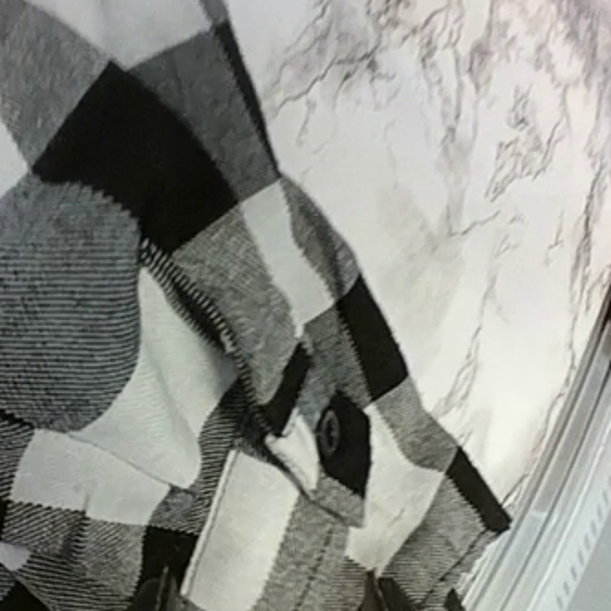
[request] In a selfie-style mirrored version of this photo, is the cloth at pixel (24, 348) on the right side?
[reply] Yes.
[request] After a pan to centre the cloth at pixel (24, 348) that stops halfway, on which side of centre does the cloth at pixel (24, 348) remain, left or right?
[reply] Left.
